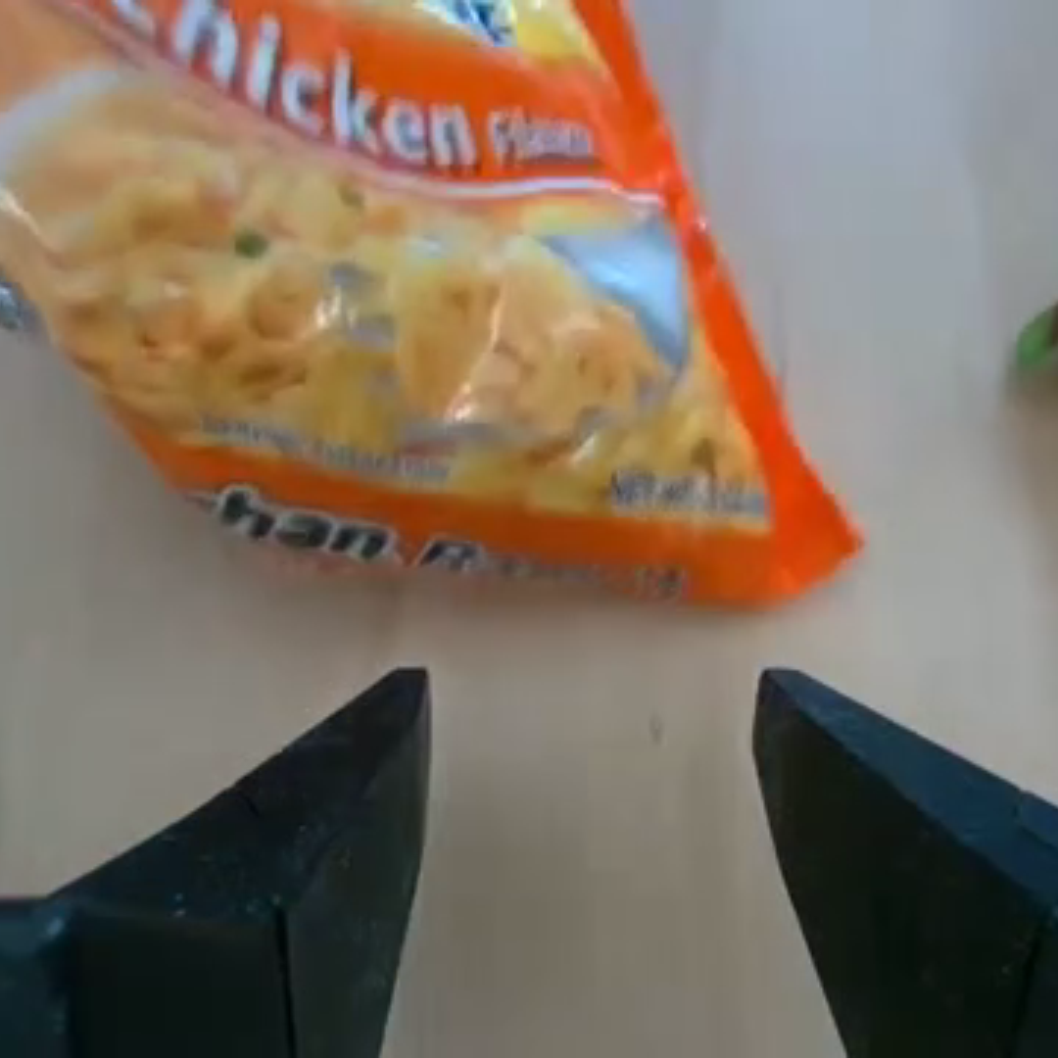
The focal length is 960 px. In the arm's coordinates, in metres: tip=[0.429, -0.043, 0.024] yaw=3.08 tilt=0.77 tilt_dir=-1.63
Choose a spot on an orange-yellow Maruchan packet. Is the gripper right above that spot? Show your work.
Orange-yellow Maruchan packet: pixel (327, 207)
Spot straight below the gripper: (576, 747)
Offset right in the picture: about -0.028 m
Offset up in the picture: about 0.042 m
Picture right, in the arm's axes = (cos(yaw), sin(yaw)) = (cos(3.08), sin(3.08)) = (-0.998, 0.062)
Picture up, in the arm's axes = (-sin(yaw), cos(yaw)) = (-0.062, -0.998)
Move = offset right * picture right + offset up * picture up = -0.028 * (-0.998, 0.062) + 0.042 * (-0.062, -0.998) = (0.025, -0.044) m
Goal = tip + move = (0.429, -0.043) + (0.025, -0.044) = (0.454, -0.087) m
Length of the move = sqrt(0.025^2 + (-0.044)^2) = 0.051 m
Lined up (within 0.02 m)? 0.051 >= 0.02, so no
